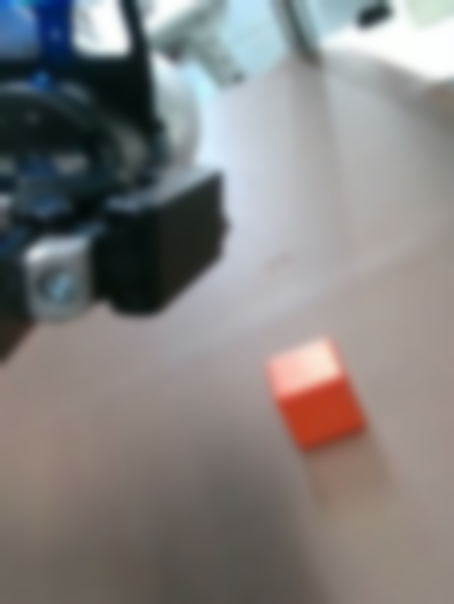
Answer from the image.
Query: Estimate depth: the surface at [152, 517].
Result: 20.7 in
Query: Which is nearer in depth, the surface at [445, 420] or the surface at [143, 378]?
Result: the surface at [445, 420]
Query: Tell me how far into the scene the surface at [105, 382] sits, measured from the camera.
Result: 27.7 in
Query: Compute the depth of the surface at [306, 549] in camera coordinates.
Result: 17.7 in
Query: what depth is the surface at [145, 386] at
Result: 26.3 in
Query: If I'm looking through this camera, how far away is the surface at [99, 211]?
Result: 7.4 in
